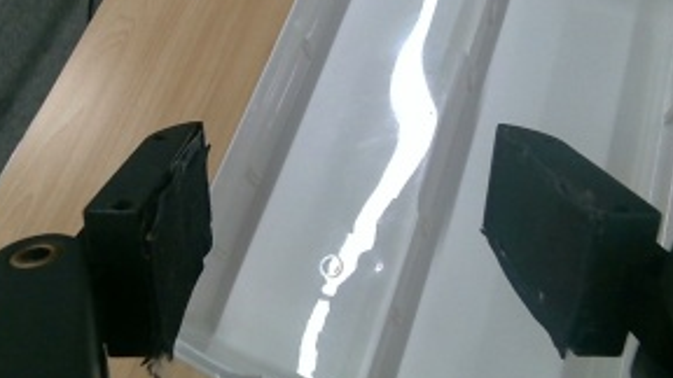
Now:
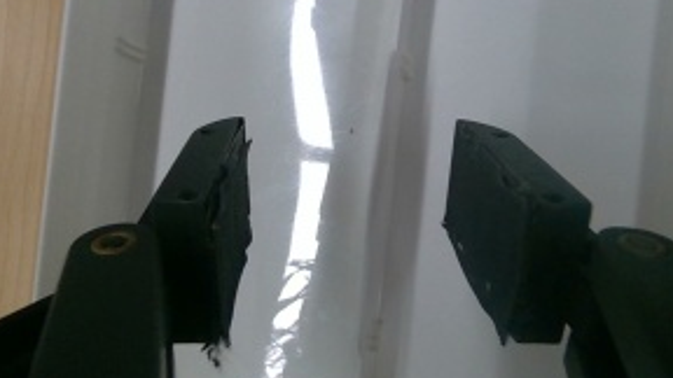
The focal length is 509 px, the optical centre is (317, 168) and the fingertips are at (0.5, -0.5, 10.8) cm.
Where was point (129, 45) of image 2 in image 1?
[308, 44]
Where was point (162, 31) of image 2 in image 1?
[327, 45]
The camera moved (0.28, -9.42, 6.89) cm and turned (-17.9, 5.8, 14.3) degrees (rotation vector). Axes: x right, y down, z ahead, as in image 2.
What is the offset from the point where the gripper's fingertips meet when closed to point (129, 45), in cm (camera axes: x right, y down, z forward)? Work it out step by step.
Match in image 1: (308, 44)
Lens distortion: small
With the camera's turn undone = (308, 44) rotated by (17.9, -5.8, -14.3) degrees = (194, -131)
Disparity in y = -131 - 45 = -176 px
Pixels from centre = -131 - 168 = -299 px
Depth = (focal length × move down - pixels from centre × move ahead) / disparity = (509 × (-9.42) - (-299) × 6.89) / (-176) = (-4794.78 - (-2060.11)) / (-176) = -2734.67 / (-176) = 15.5 cm
Right of the camera = (x - centre x) × depth / focal length = (129 - 317) × 15.5 / 509 = -5.7 cm
Down from the camera = (y - centre y) × depth / focal length = (45 - 168) × 15.5 / 509 = -3.7 cm
From the fingertips = (right, down, depth) - fingertips = (-5.7, -3.7, 15.5) - (0.5, -0.5, 10.8) = (-6.2, -3.2, 4.7) cm
Between the fingers? no
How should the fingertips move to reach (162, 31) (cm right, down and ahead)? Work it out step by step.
Match in image 1: (327, 45)
Lens distortion: small
With the camera's turn undone = (327, 45) rotated by (17.9, -5.8, -14.3) degrees = (216, -135)
Disparity in y = -135 - 31 = -166 px
Pixels from centre = -135 - 168 = -303 px
Depth = (focal length × move down - pixels from centre × move ahead) / disparity = (509 × (-9.42) - (-303) × 6.89) / (-166) = (-4794.78 - (-2087.67)) / (-166) = -2707.11 / (-166) = 16.3 cm
Right of the camera = (x - centre x) × depth / focal length = (162 - 317) × 16.3 / 509 = -5.0 cm
Down from the camera = (y - centre y) × depth / focal length = (31 - 168) × 16.3 / 509 = -4.4 cm
From the fingertips = (right, down, depth) - fingertips = (-5.0, -4.4, 16.3) - (0.5, -0.5, 10.8) = (-5.5, -3.9, 5.5) cm
Between the fingers? no
